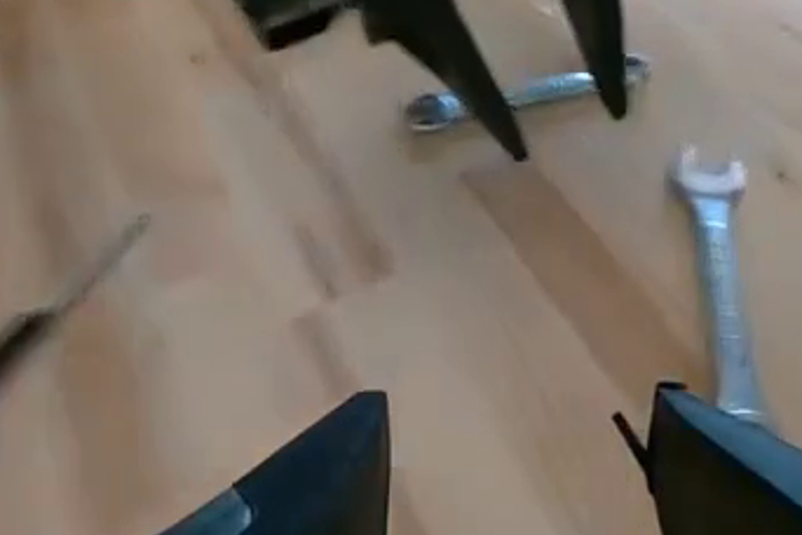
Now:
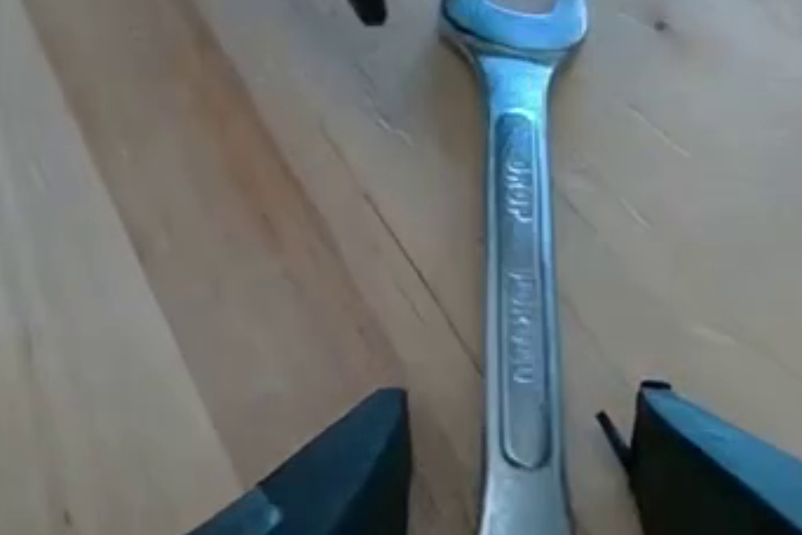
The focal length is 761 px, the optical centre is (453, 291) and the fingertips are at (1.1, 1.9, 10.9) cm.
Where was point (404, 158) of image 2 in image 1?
[658, 247]
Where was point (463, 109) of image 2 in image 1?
[682, 223]
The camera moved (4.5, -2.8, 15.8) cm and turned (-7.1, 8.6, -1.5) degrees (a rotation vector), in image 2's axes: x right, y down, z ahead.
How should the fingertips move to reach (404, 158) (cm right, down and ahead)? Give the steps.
Same point in image 1: (658, 247)
Lens distortion: small
Without the rotation = (658, 247) rotated by (7.1, -8.6, 1.5) degrees = (544, 158)
Parallax in x = 544 - 404 = 140 px
Pixels from centre = 544 - 453 = 91 px
Depth = (focal length * move right - pixels from centre * move ahead) / parallax = (761 * 4.5 - 91 * 15.8) / 140 = (3424.5 - 1437.8) / 140 = 1986.7 / 140 = 14.2 cm
Right of the camera = (x - centre x) * depth / focal length = (404 - 453) * 14.2 / 761 = -0.9 cm
Down from the camera = (y - centre y) * depth / focal length = (158 - 291) * 14.2 / 761 = -2.5 cm
From the fingertips = (right, down, depth) - fingertips = (-0.9, -2.5, 14.2) - (1.1, 1.9, 10.9) = (-2.0, -4.4, 3.3) cm
Would closing now pinch that exact spot? no
